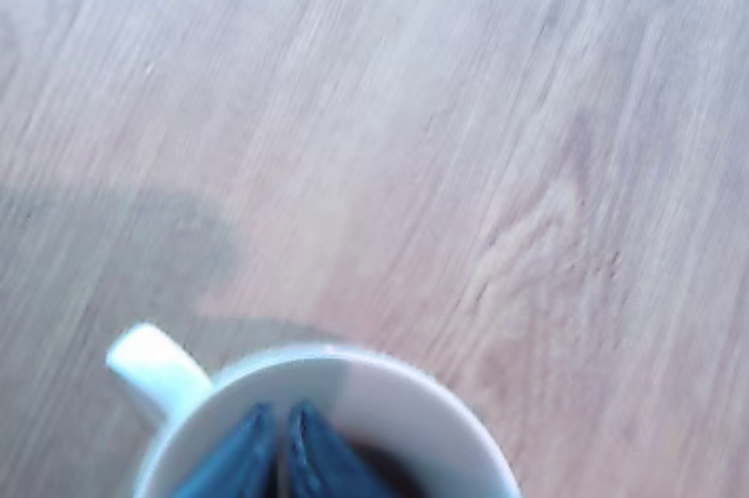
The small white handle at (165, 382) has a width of 15 millimetres.
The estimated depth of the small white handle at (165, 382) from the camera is 214 millimetres.
